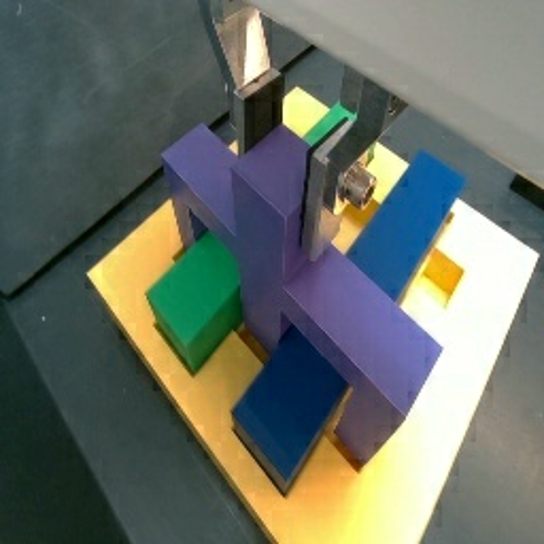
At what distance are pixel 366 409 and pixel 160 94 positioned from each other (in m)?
0.305

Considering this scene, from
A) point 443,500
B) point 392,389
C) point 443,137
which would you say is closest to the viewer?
point 392,389

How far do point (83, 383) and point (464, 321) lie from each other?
273 mm

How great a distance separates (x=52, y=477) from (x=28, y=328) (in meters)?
0.119

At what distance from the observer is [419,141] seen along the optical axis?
376 mm

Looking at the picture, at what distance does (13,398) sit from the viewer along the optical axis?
0.687 ft

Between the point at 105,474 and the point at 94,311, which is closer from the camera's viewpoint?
the point at 105,474

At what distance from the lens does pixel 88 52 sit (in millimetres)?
301

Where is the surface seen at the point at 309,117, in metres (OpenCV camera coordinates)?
(0.040, -0.108, 0.305)

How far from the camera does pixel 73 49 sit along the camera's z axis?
0.295 metres

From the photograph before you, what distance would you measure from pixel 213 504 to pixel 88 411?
0.349 feet

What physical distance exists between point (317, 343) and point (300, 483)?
0.064m

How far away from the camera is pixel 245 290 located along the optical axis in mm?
184

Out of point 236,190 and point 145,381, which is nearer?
point 236,190

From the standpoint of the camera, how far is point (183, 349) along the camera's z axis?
18.6cm

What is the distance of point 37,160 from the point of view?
28.4 centimetres

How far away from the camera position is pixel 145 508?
0.706 ft

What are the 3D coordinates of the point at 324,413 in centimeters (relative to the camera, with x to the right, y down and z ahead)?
(2.9, 5.1, 16.2)

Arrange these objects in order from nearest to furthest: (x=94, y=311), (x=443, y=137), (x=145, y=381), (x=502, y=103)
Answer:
1. (x=502, y=103)
2. (x=145, y=381)
3. (x=94, y=311)
4. (x=443, y=137)

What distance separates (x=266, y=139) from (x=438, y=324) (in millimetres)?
151

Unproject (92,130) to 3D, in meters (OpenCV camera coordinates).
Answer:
(-0.160, -0.100, 0.306)

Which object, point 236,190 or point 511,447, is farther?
point 511,447

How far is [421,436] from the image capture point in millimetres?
185
